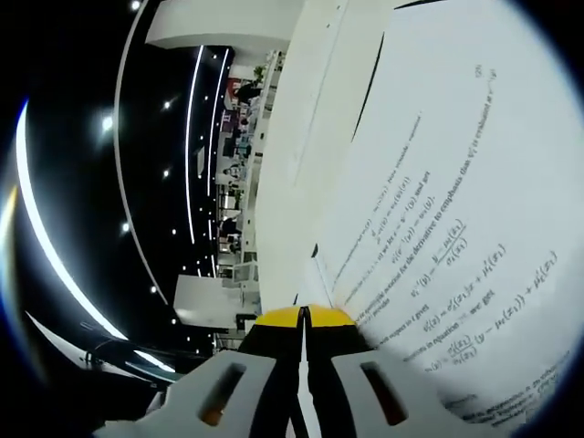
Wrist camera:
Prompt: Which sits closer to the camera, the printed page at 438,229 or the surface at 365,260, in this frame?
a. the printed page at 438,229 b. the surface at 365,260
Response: a. the printed page at 438,229

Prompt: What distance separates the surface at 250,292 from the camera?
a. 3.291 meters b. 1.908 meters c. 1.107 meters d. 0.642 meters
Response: a. 3.291 meters

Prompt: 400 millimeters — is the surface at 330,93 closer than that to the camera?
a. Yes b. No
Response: a. Yes

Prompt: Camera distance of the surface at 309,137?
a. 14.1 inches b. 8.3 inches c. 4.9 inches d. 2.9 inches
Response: b. 8.3 inches

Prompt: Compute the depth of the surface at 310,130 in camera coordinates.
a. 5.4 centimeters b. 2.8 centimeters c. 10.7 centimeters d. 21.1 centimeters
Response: d. 21.1 centimeters

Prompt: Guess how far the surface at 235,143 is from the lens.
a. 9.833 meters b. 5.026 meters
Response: b. 5.026 meters

